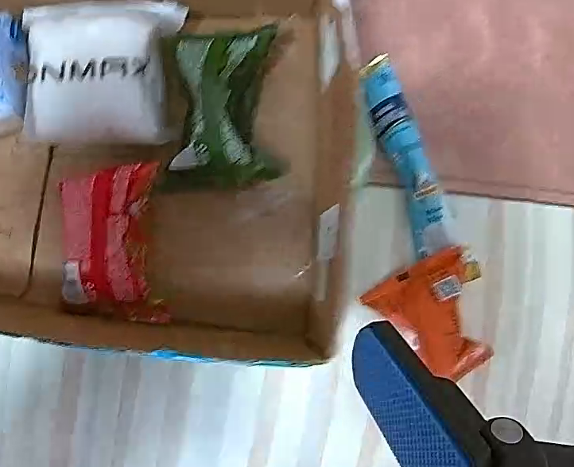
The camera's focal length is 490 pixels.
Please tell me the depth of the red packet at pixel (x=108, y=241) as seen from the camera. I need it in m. 0.289 m
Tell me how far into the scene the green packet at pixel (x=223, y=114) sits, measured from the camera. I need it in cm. 29.6 cm
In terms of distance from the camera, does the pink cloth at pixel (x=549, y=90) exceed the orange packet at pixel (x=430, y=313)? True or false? true
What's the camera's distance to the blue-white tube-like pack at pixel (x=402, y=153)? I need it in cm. 35.0 cm
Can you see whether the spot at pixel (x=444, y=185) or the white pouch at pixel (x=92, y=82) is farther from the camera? the spot at pixel (x=444, y=185)
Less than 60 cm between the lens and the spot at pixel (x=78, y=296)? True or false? true
